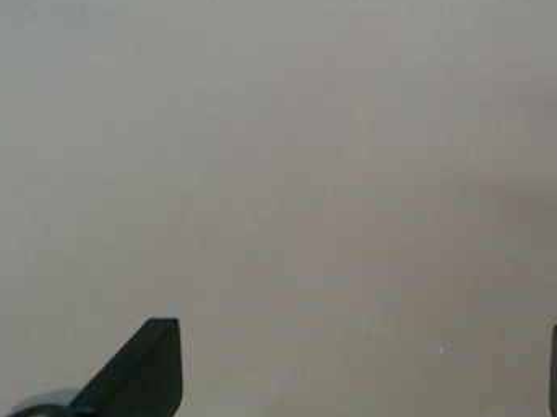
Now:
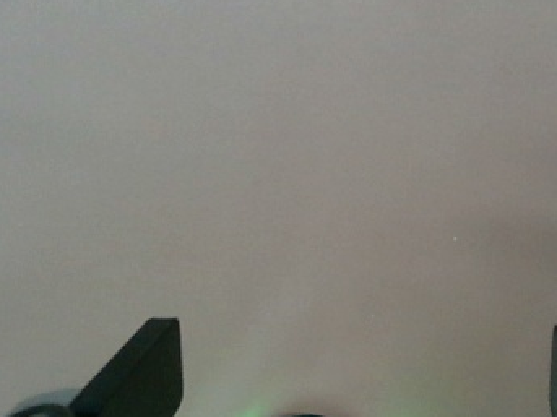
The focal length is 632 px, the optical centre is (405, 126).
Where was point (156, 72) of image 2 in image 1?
[162, 136]
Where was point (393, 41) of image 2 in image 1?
[408, 148]
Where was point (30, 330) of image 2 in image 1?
[4, 359]
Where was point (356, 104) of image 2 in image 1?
[360, 203]
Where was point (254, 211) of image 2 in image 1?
[242, 287]
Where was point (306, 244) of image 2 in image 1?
[289, 327]
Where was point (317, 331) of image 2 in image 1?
[289, 411]
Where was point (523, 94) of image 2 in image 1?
[532, 223]
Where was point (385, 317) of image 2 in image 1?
[358, 410]
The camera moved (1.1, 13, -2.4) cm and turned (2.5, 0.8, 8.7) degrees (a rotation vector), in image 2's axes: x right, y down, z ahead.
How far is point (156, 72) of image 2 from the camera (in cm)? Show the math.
In image 1: (162, 136)
Lens distortion: small
Without the rotation = (162, 136) rotated by (-2.5, -0.8, -8.7) degrees = (158, 201)
Parallax in y = 201 - 72 = 129 px
Pixels from centre = 201 - 126 = 75 px
Depth = (focal length × move down - pixels from centre × move ahead) / parallax = (632 × 13 - 75 × (-2.4)) / 129 = (8216 - (-180)) / 129 = 8396 / 129 = 65.1 cm
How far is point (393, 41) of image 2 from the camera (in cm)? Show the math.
In image 1: (408, 148)
Lens distortion: small
Without the rotation = (408, 148) rotated by (-2.5, -0.8, -8.7) degrees = (405, 176)
Parallax in y = 176 - 41 = 135 px
Pixels from centre = 176 - 126 = 50 px
Depth = (focal length × move down - pixels from centre × move ahead) / parallax = (632 × 13 - 50 × (-2.4)) / 135 = (8216 - (-120)) / 135 = 8336 / 135 = 61.7 cm
